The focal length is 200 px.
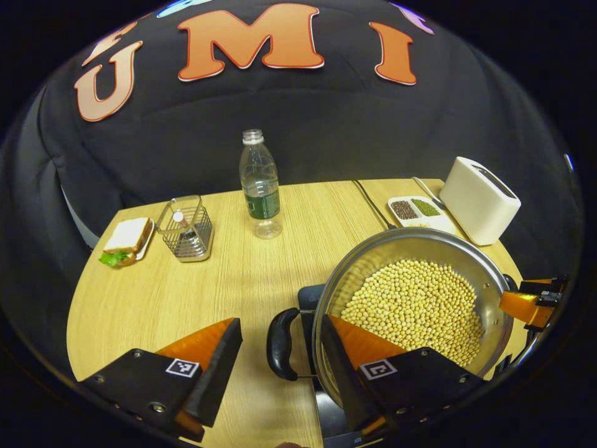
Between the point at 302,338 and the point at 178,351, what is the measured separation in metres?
0.178

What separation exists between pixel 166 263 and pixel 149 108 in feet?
1.368

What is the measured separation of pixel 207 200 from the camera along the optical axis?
0.461m

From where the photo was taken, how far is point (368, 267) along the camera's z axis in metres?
0.215

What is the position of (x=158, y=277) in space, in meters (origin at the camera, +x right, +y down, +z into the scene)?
(-0.250, 0.110, 0.283)

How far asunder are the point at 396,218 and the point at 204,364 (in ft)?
1.478

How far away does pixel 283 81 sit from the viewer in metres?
0.339

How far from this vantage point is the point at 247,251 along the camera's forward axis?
343 millimetres

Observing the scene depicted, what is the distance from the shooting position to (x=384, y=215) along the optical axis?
0.418m

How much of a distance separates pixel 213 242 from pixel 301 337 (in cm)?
25.0

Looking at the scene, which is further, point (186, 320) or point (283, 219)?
point (283, 219)

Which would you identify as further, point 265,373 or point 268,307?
point 268,307

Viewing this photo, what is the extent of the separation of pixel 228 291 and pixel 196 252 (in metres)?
0.092

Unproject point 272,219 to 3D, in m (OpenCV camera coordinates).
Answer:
(-0.044, -0.008, 0.328)

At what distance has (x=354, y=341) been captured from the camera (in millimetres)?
95

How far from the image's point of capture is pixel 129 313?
212mm

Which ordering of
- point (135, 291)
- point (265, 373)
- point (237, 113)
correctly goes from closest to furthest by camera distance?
point (265, 373)
point (135, 291)
point (237, 113)

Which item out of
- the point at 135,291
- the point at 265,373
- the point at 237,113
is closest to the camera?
the point at 265,373

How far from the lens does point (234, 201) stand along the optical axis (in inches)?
17.95

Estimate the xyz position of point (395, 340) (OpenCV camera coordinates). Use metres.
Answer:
(0.111, 0.142, 0.164)

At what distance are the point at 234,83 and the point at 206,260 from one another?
1.419ft

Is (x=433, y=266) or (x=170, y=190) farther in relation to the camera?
(x=170, y=190)

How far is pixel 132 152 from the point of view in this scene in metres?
0.370
